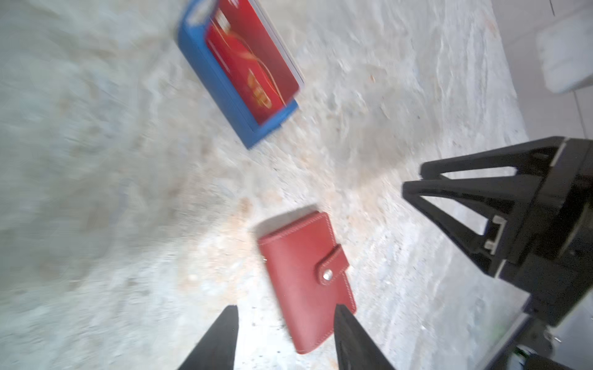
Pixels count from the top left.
> Hey, is the blue stand at pixel 194,49 within 0.11 m of your fingertips right now?
No
> Would the gripper still be short of the red card holder at pixel 307,265 after advancing 0.2 m in the direction it points?
No
> L/R offset to the red card holder at pixel 307,265 from the tips (meters)?
I'd say 0.022 m to the right.
